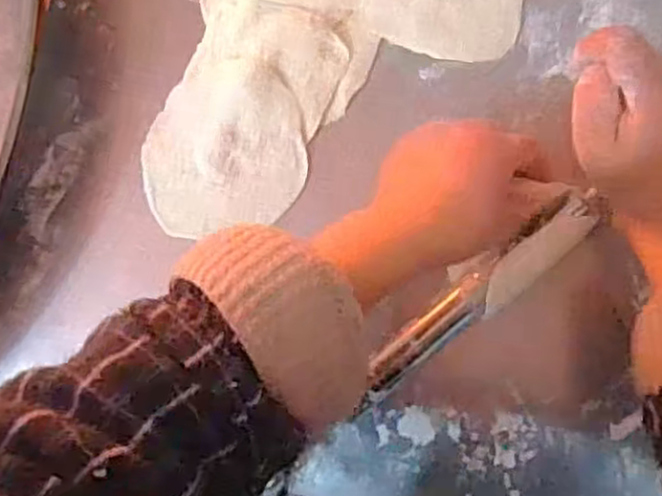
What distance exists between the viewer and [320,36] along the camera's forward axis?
44.8 cm

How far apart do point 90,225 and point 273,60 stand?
171 millimetres

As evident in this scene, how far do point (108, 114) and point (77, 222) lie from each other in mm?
78

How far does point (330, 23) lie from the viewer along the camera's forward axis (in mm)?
448

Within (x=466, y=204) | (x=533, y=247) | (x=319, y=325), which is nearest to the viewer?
(x=319, y=325)

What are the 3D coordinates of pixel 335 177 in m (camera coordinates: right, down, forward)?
(0.004, -0.049, 0.466)

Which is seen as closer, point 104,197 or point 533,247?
point 533,247

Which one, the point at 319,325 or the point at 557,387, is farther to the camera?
the point at 557,387

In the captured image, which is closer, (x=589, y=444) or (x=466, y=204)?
(x=466, y=204)

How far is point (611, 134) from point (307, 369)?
19.2 cm

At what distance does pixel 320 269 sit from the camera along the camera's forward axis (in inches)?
12.50

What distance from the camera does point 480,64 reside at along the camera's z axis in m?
0.443

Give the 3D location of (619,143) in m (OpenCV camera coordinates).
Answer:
(0.148, -0.053, 0.340)

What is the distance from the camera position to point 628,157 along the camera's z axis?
338 millimetres

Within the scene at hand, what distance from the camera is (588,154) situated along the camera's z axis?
0.349 m

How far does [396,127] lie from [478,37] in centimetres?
8.1

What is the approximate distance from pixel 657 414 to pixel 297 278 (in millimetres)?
177

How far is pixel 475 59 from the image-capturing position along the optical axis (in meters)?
0.443

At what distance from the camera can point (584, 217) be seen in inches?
16.46

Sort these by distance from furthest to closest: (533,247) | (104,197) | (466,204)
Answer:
(104,197)
(533,247)
(466,204)

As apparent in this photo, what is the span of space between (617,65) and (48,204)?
0.380 m

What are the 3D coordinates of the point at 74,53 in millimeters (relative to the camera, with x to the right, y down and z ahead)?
(-180, -139, 488)

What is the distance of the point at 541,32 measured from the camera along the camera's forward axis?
43.5cm
